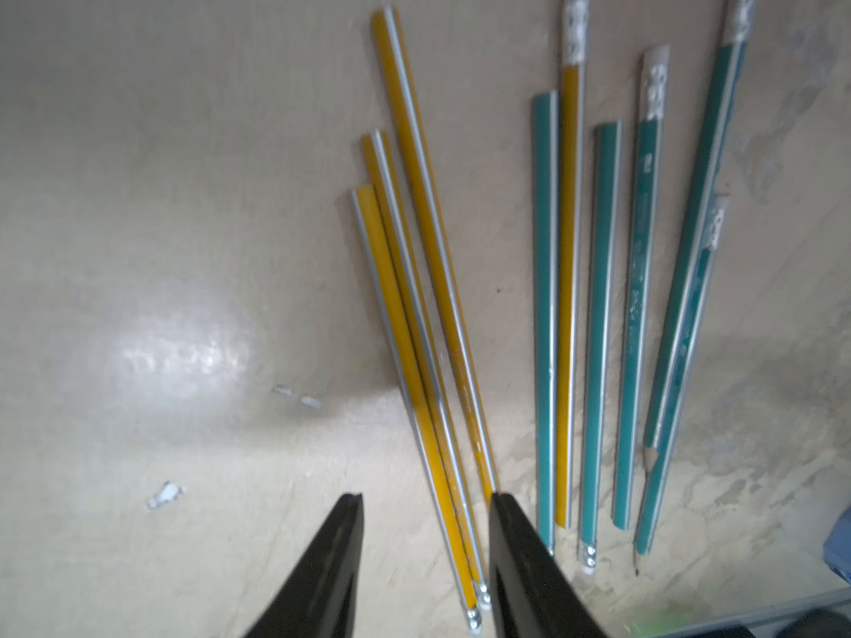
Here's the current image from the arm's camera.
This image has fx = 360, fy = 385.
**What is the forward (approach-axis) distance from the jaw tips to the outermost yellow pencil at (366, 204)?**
36 mm

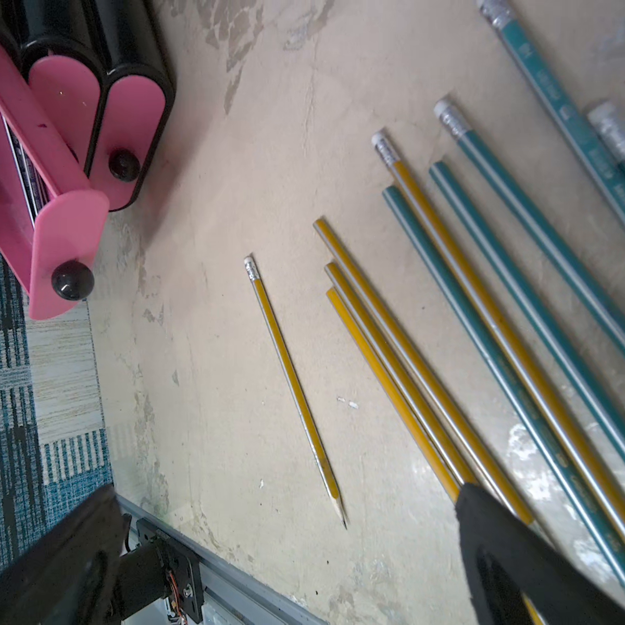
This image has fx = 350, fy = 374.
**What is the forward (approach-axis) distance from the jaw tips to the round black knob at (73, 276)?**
201 mm

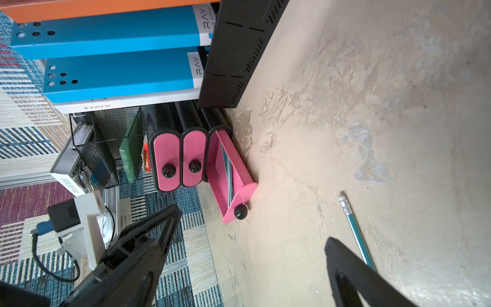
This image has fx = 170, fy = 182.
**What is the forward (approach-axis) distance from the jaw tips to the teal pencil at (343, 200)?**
87 mm

